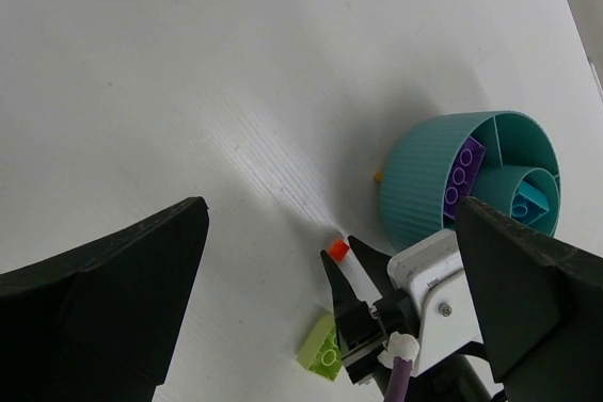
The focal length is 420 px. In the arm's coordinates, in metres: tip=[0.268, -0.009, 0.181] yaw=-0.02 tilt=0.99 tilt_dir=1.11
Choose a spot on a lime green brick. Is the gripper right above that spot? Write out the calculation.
Lime green brick: at (318, 356)
Where the gripper would land: (202, 178)
Gap right in the image ≈ 0.085 m
Gap up in the image ≈ -0.146 m
Image right, in the arm's axes = (cos(yaw), sin(yaw)) = (cos(-0.02), sin(-0.02)) = (1.000, -0.020)
Image up, in the arm's axes = (-sin(yaw), cos(yaw)) = (0.020, 1.000)
Move = gap right × image right + gap up × image up = 0.085 × (1.000, -0.020) + (-0.146) × (0.020, 1.000) = (0.082, -0.148) m
Target = tip + move = (0.268, -0.009) + (0.082, -0.148) = (0.350, -0.157) m
Distance to move = √(0.082² + (-0.148)²) = 0.169 m
Lined up (within 0.02 m)? 0.169 ≥ 0.02, so no
